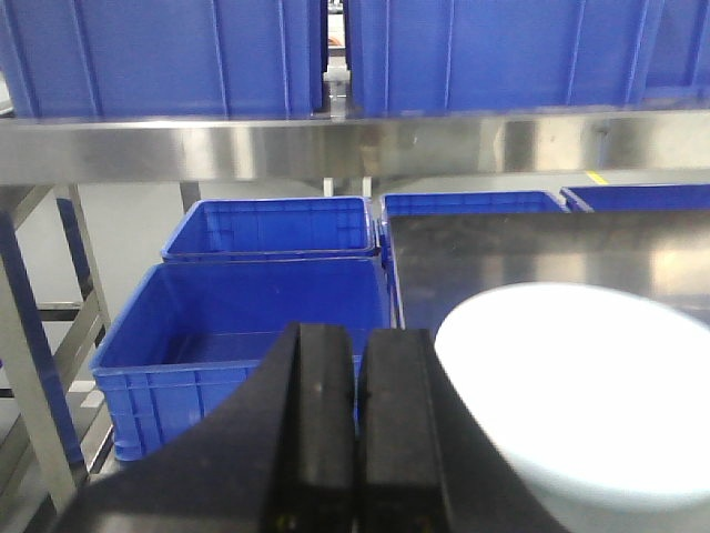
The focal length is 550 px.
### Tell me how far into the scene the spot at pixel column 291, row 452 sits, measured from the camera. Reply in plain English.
Roughly 0.081m from the viewpoint.

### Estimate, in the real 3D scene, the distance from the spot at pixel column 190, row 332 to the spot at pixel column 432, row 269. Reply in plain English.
About 0.737m.

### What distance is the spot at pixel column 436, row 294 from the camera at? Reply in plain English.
About 0.443m from the camera.

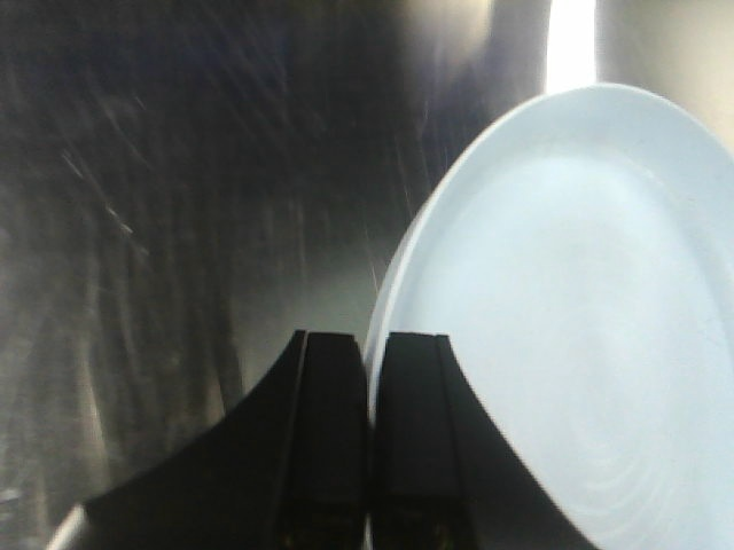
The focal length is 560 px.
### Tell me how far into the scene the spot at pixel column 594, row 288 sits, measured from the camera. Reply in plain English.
Roughly 0.175m from the viewpoint.

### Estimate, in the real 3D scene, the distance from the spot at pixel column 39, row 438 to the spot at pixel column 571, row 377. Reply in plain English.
About 0.172m.

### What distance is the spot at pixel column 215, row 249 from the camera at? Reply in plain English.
About 0.229m from the camera.

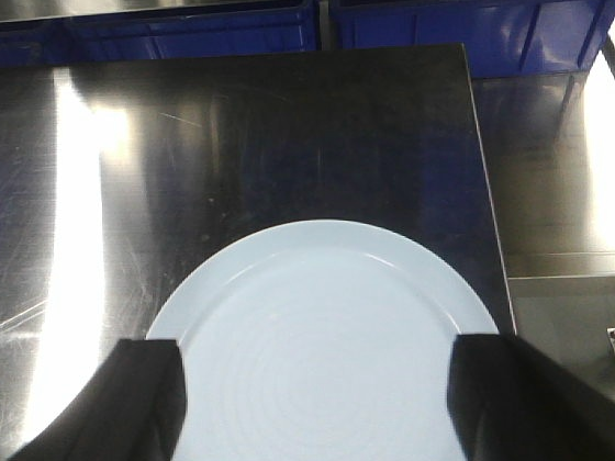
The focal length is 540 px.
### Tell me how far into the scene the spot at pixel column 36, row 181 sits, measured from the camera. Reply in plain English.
Roughly 0.392m from the viewpoint.

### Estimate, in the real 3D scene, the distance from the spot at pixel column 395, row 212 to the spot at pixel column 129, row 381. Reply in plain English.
About 0.271m.

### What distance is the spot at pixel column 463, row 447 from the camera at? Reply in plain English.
About 0.105m from the camera.

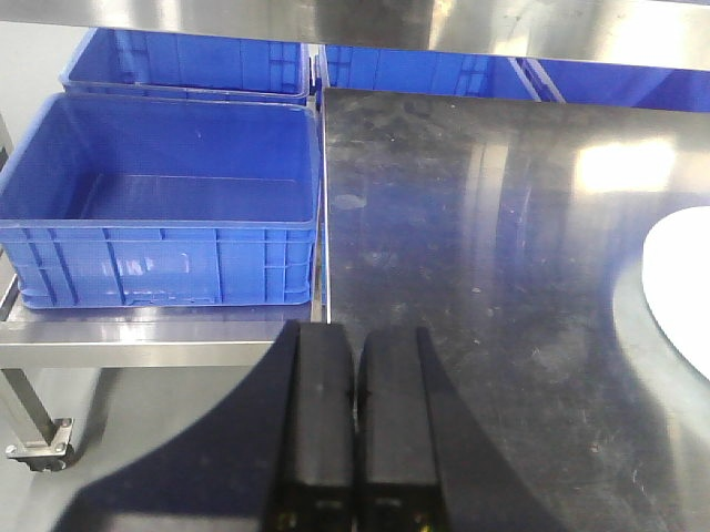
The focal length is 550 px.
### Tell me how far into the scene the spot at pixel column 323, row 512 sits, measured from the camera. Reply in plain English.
Roughly 0.080m from the viewpoint.

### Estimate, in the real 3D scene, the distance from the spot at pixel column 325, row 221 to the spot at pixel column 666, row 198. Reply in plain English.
About 0.273m.

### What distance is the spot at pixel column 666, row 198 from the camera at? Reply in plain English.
About 0.440m from the camera.

